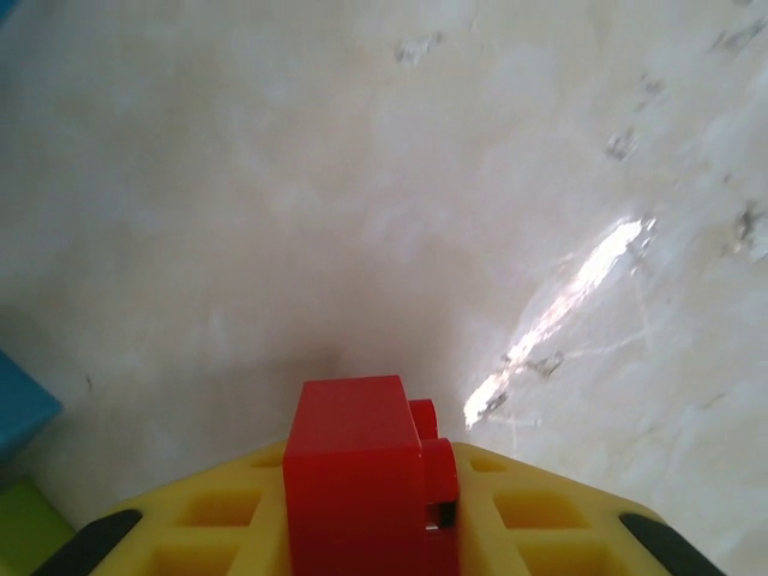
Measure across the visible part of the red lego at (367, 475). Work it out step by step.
True size ~ 2.6 cm
Edges: (283, 475), (455, 475)
Apparent size = 455 - 283 = 172 px
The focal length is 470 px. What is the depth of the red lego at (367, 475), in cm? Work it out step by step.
Distance from the camera = focal length * true size / apparent size = 470 * 2.6 / 172 = 7.1 cm
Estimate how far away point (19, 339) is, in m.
0.107
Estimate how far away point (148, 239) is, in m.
0.107
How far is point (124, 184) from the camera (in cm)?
10.5
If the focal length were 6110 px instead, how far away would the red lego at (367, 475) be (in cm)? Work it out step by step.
Distance from the camera = focal length * true size / apparent size = 6110 * 2.6 / 172 = 92.4 cm
